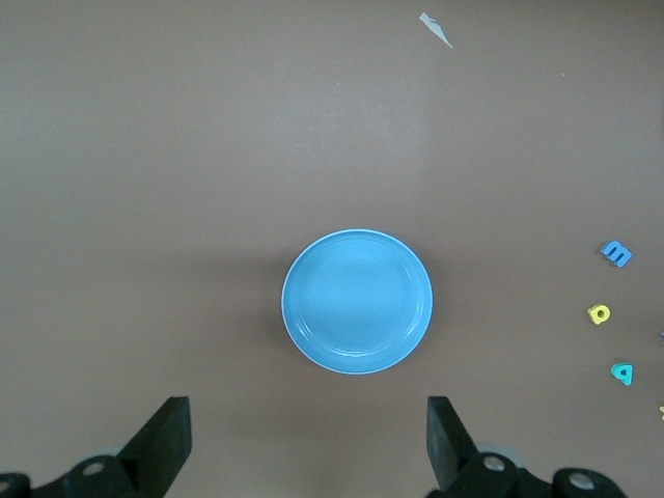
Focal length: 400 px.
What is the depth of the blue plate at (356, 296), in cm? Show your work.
Actual span ≈ 19.6 cm
Edges: (281, 301), (432, 301)
Apparent span = 432 - 281 = 151 px
Distance from the camera = focal length · actual span / apparent span = 400 · 19.6 / 151 = 51.9 cm
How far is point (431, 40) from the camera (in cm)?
49.5
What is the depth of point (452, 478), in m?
0.12
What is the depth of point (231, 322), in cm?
54.6
